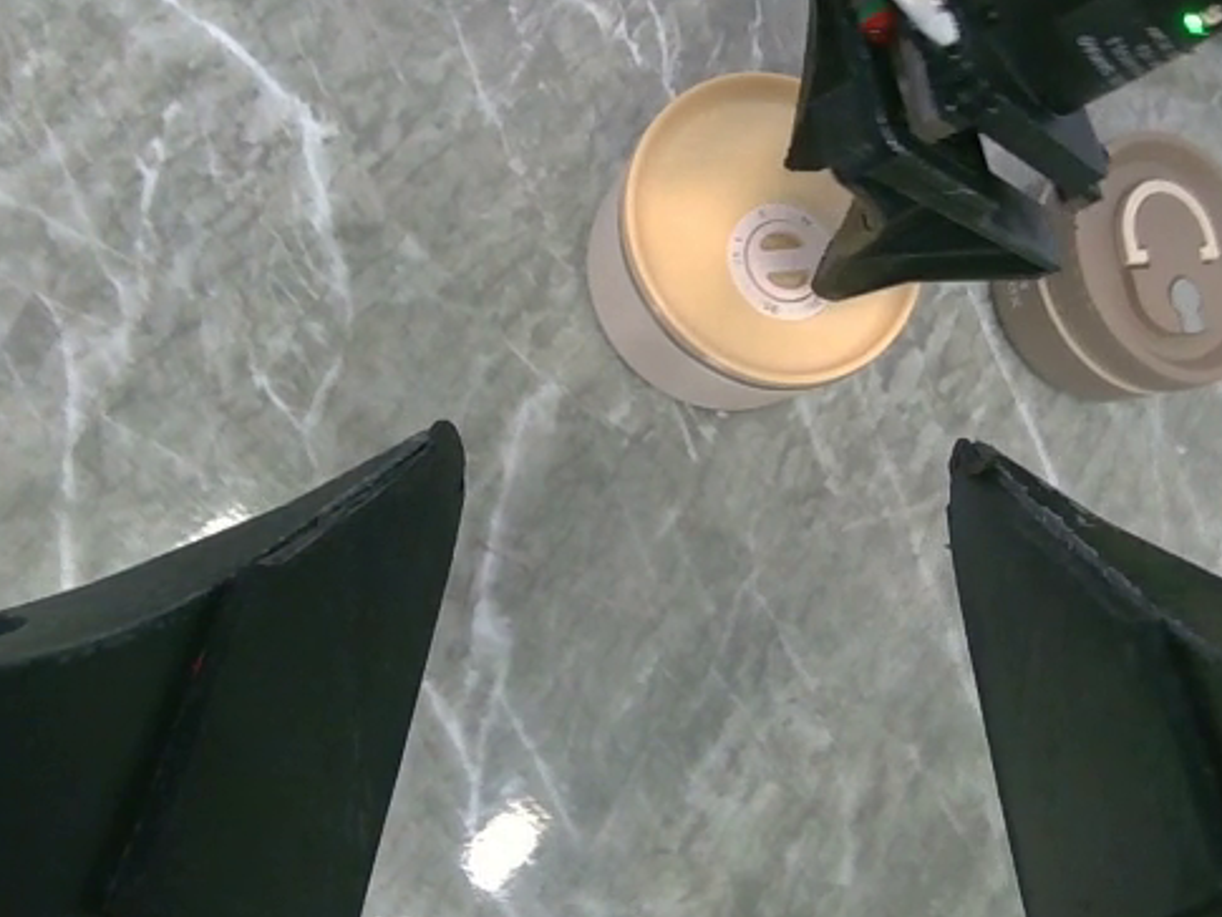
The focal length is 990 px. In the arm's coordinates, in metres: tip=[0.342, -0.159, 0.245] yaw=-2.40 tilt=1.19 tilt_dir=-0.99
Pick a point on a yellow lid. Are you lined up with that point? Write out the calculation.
Yellow lid: at (696, 210)
Spot straight below the gripper: (496, 549)
Offset right in the picture ~ 0.049 m
Offset up in the picture ~ 0.111 m
Picture right, in the arm's axes = (cos(yaw), sin(yaw)) = (cos(-2.40), sin(-2.40)) = (-0.737, -0.675)
Picture up, in the arm's axes = (-sin(yaw), cos(yaw)) = (0.675, -0.737)
Move = offset right * picture right + offset up * picture up = 0.049 * (-0.737, -0.675) + 0.111 * (0.675, -0.737) = (0.039, -0.115) m
Goal = tip + move = (0.342, -0.159) + (0.039, -0.115) = (0.381, -0.274) m
Distance to move = sqrt(0.039**2 + (-0.115)**2) = 0.121 m
Lined up (within 0.02 m)? 0.121 >= 0.02, so no
